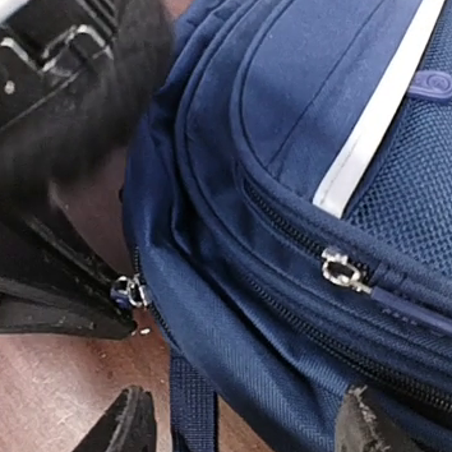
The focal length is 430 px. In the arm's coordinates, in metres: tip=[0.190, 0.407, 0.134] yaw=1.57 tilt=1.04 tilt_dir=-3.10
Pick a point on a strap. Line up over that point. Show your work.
Strap: pixel (195, 410)
Where the gripper would land: (250, 415)
Error right in the image ~ -0.033 m
Error up in the image ~ 0.009 m
Image right, in the arm's axes = (cos(yaw), sin(yaw)) = (cos(1.57), sin(1.57)) = (0.001, 1.000)
Image up, in the arm's axes = (-sin(yaw), cos(yaw)) = (-1.000, 0.001)
Move = error right * image right + error up * image up = -0.033 * (0.001, 1.000) + 0.009 * (-1.000, 0.001) = (-0.009, -0.033) m
Goal = tip + move = (0.190, 0.407) + (-0.009, -0.033) = (0.181, 0.374) m
Distance to move = sqrt((-0.009)**2 + (-0.033)**2) = 0.034 m
Already lined up (within 0.02 m)? 0.034 >= 0.02, so no
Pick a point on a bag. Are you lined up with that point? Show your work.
Bag: pixel (379, 193)
Where the gripper would land: (250, 415)
Error right in the image ~ 0.039 m
Error up in the image ~ 0.056 m
Image right, in the arm's axes = (cos(yaw), sin(yaw)) = (cos(1.57), sin(1.57)) = (0.001, 1.000)
Image up, in the arm's axes = (-sin(yaw), cos(yaw)) = (-1.000, 0.001)
Move = error right * image right + error up * image up = 0.039 * (0.001, 1.000) + 0.056 * (-1.000, 0.001) = (-0.056, 0.039) m
Goal = tip + move = (0.190, 0.407) + (-0.056, 0.039) = (0.134, 0.446) m
Distance to move = sqrt((-0.056)**2 + 0.039**2) = 0.068 m
Lined up (within 0.02 m)? 0.068 >= 0.02, so no
